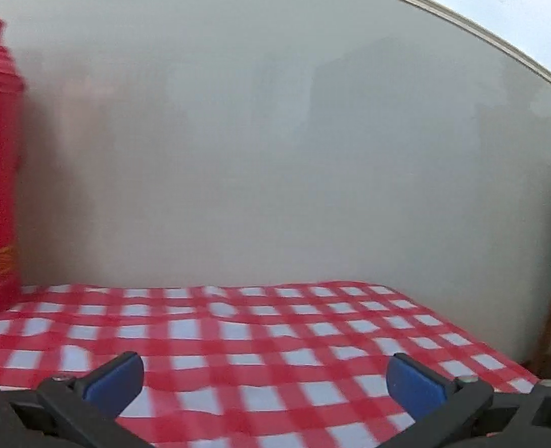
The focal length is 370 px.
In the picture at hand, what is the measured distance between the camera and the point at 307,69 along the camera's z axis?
549 mm

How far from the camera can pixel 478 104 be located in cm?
66.5

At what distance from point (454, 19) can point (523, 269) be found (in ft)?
1.991

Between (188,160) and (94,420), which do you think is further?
(188,160)

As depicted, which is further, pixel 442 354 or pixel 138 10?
pixel 138 10

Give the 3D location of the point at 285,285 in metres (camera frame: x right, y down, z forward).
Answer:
(0.015, 0.094, 0.576)

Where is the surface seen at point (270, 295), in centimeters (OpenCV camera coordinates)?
(-0.7, 10.1, 52.8)

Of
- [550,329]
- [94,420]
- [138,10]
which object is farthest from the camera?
[550,329]

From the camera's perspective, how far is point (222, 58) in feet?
1.665

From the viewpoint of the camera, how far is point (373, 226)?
2.053 feet

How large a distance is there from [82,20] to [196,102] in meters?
0.218

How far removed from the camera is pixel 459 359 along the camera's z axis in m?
0.377

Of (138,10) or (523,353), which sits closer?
(138,10)

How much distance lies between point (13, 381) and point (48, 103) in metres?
0.373

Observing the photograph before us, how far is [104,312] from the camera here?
40.2cm

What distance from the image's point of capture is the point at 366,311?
1.650 feet

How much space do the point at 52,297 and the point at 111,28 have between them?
0.378m

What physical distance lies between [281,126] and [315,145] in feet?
0.200

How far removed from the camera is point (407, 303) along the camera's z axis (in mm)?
547

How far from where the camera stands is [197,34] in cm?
49.0

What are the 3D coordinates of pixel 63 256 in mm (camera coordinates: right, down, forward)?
(-301, 39, 476)

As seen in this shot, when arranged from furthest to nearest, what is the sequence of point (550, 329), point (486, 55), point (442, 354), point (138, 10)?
1. point (550, 329)
2. point (486, 55)
3. point (138, 10)
4. point (442, 354)

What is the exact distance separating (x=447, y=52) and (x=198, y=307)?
63.8 centimetres
